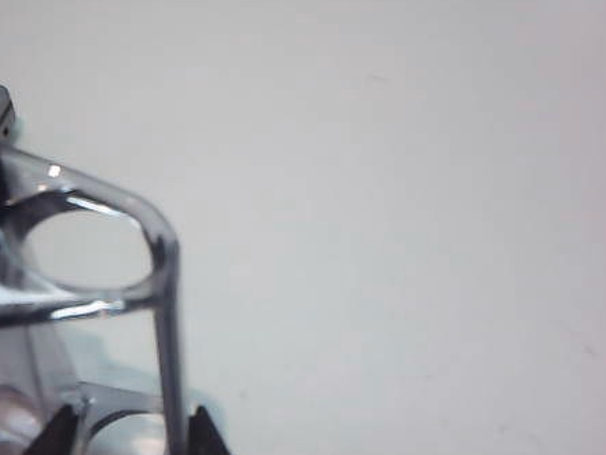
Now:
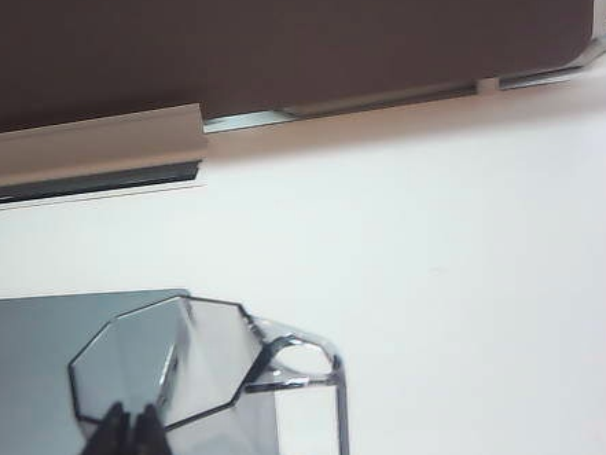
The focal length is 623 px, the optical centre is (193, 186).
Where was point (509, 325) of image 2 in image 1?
[475, 167]
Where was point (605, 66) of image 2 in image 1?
out of view
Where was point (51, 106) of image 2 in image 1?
out of view
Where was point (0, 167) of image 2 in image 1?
out of view
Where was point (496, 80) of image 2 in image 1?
out of view
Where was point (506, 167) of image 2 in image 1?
out of view
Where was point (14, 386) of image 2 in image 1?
out of view
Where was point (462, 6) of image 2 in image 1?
out of view
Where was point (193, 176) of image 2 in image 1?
out of view
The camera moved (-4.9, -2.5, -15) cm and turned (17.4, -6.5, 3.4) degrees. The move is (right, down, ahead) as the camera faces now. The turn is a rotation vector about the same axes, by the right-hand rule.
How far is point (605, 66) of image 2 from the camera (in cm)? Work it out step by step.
Match in image 1: out of view, so can't triangulate
Estimated depth ≈ 70.5 cm
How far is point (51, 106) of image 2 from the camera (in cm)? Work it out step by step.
Match in image 1: out of view, so can't triangulate
Estimated depth ≈ 77.2 cm
